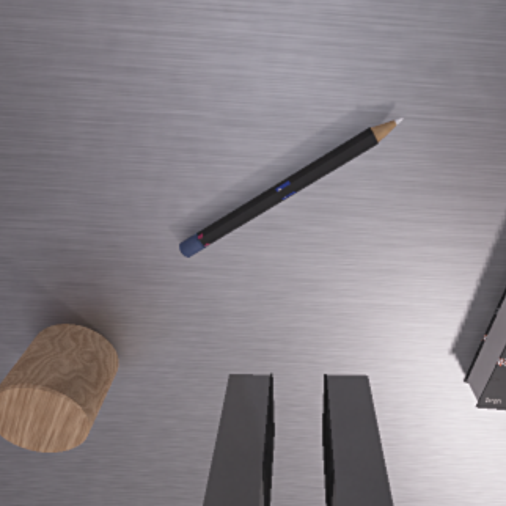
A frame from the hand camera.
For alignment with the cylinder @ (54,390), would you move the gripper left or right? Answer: Left.
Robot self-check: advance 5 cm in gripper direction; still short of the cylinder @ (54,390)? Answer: Yep.
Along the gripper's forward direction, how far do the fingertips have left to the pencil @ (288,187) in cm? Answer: 11.4 cm.
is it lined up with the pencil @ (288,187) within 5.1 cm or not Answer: Yep.
